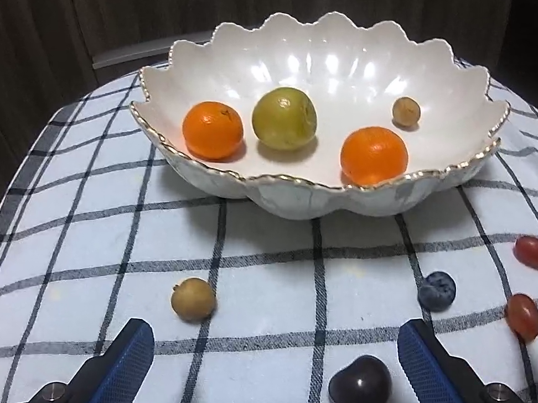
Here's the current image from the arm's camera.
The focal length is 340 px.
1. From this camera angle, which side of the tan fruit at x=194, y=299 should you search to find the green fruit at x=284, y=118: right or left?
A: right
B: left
A
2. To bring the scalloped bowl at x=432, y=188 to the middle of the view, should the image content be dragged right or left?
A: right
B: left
B
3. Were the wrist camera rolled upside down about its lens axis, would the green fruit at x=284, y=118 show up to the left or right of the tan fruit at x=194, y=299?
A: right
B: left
B
